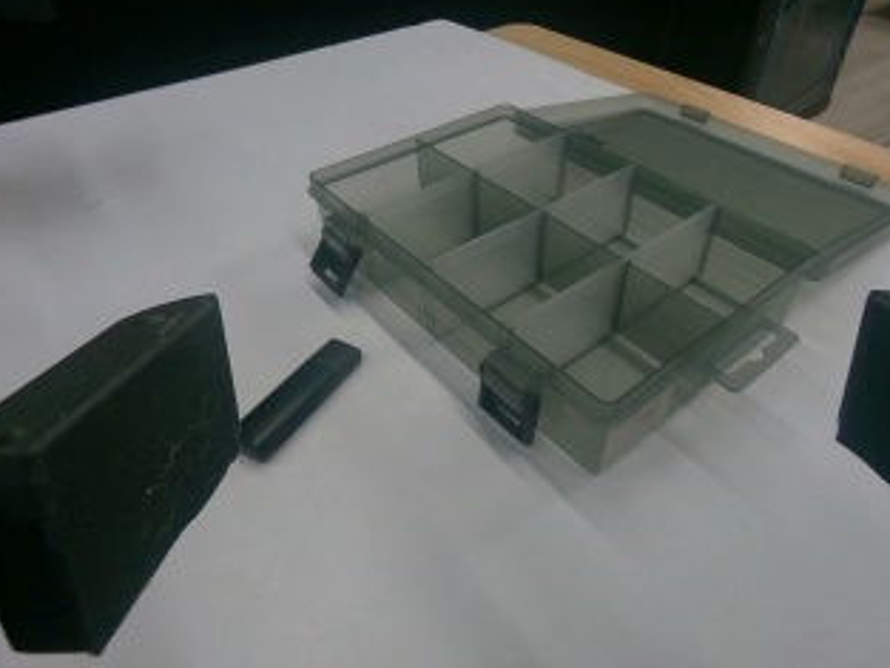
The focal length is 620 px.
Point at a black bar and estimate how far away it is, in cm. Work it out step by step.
Location: (302, 399)
Edge pixels: (242, 452), (350, 344)
Size in pixels = √((350 − 242)² + (452 − 344)²) = 153 px
True size ≈ 6.1 cm
Distance = focal length × true size ÷ size in pixels = 620 × 6.1 ÷ 153 = 24.7 cm
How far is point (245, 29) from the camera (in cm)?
70.4
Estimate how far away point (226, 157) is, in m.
0.40
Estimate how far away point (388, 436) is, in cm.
23.3
